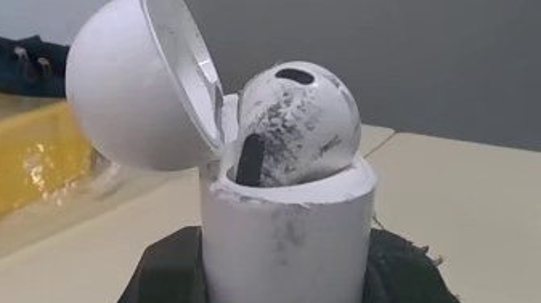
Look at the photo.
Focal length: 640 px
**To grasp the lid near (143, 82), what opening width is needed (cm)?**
1.8 cm

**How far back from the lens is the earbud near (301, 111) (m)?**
0.070 m

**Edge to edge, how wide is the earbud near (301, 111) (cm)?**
1.4 cm

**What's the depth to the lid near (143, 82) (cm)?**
6.7 cm

